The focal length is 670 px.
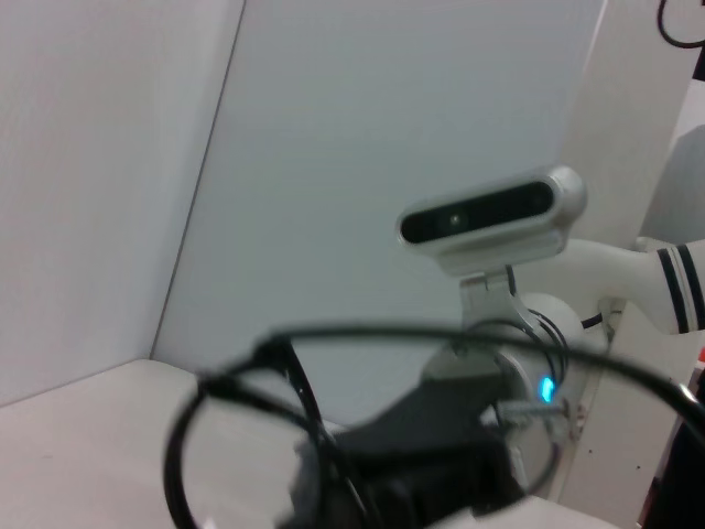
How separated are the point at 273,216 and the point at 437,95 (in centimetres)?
22.7

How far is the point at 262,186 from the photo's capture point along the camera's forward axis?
776 mm

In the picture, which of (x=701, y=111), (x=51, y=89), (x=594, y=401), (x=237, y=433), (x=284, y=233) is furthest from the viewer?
(x=701, y=111)

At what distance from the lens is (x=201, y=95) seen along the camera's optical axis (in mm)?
737

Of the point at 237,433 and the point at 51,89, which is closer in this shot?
the point at 51,89

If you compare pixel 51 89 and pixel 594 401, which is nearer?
pixel 51 89

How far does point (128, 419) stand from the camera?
621 mm

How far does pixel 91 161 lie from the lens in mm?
576

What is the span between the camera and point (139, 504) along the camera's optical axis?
486mm

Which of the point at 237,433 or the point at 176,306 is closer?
the point at 237,433

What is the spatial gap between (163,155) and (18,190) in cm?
21.5

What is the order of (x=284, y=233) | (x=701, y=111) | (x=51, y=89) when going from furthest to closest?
(x=701, y=111) → (x=284, y=233) → (x=51, y=89)

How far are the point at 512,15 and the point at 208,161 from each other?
371 millimetres

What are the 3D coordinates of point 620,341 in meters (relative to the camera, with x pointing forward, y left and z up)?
(1.729, -0.704, -0.189)

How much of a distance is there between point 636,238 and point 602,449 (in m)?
0.546

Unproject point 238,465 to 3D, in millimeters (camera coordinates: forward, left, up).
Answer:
(597, 95, -176)

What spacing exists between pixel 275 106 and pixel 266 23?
0.094m

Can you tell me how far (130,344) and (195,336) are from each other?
7.8 centimetres

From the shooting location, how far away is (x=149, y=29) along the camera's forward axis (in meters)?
0.603

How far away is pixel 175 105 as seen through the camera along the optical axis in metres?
0.691

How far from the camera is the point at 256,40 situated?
30.35 inches

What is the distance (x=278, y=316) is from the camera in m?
0.781

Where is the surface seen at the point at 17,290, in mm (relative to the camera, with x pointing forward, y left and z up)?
(532, 258, -18)
